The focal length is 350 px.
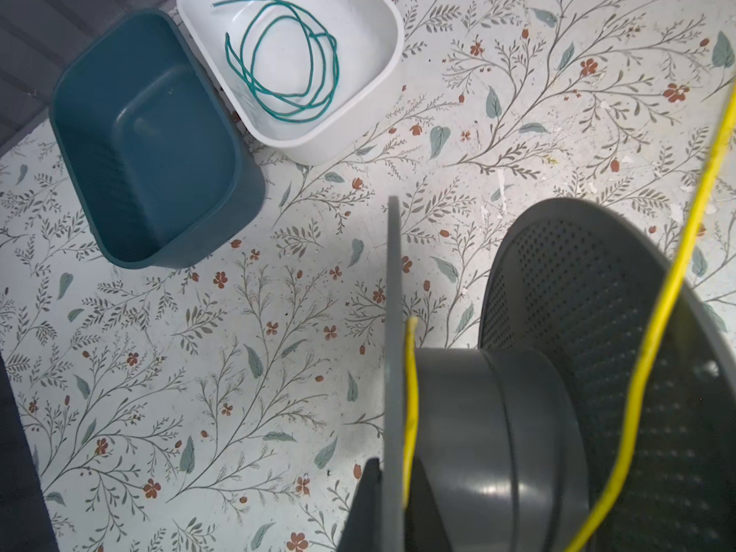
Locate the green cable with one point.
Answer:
[286, 62]

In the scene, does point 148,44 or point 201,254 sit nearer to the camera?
point 201,254

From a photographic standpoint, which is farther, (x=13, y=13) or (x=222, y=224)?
(x=13, y=13)

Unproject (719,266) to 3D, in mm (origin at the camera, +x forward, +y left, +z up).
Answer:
(260, -283, 7)

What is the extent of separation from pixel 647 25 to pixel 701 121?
0.099m

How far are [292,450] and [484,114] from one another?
354mm

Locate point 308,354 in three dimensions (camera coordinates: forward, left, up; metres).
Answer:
(0.342, 0.056, -0.072)

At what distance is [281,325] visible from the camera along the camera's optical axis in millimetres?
355

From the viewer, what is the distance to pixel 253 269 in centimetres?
37.3

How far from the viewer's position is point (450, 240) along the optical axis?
32.2 centimetres

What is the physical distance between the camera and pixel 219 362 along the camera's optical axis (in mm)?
367

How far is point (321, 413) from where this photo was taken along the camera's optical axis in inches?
12.98

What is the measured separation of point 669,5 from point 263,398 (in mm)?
512

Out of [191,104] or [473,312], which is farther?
[191,104]

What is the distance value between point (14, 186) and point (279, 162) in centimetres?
37.6

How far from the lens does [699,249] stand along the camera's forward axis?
0.266m

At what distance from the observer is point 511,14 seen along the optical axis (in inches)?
13.40

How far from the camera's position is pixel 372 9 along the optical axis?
33.5 centimetres
